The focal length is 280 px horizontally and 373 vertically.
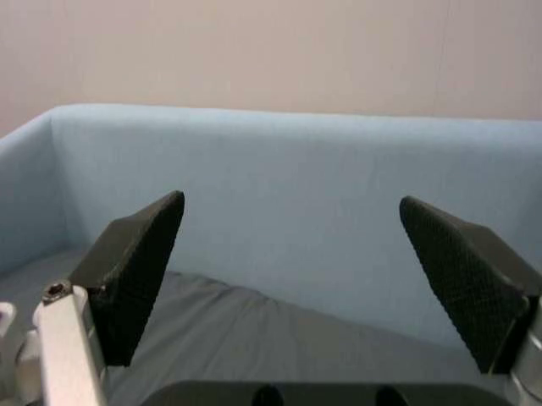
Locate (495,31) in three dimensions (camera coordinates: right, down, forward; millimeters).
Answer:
(459, -262, 548)

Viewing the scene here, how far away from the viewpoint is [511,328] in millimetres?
73

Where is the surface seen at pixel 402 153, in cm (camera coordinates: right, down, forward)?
(22.6, -6.5, 46.0)

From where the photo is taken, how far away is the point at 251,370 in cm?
51.1

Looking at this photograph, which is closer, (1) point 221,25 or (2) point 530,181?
(2) point 530,181

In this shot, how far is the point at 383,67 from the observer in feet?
2.026

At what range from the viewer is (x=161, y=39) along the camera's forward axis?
2.407 ft

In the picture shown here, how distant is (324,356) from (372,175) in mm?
280

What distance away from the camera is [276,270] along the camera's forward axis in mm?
596

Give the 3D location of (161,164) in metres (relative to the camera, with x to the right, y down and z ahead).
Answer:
(-0.235, -0.067, 0.605)

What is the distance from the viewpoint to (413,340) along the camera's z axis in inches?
21.66

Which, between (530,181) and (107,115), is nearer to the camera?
(530,181)

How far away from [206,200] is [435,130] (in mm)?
444

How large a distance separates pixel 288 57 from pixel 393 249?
0.409 meters

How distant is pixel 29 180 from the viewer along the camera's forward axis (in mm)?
779

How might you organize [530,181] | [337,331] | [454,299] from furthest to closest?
[337,331], [530,181], [454,299]

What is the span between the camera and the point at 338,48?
0.633 metres

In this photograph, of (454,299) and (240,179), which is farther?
(240,179)

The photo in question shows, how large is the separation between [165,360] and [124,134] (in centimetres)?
37.9

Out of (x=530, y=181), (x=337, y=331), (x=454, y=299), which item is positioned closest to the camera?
(x=454, y=299)

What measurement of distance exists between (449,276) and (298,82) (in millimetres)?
626

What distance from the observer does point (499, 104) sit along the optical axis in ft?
1.884

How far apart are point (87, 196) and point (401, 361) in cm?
77.6
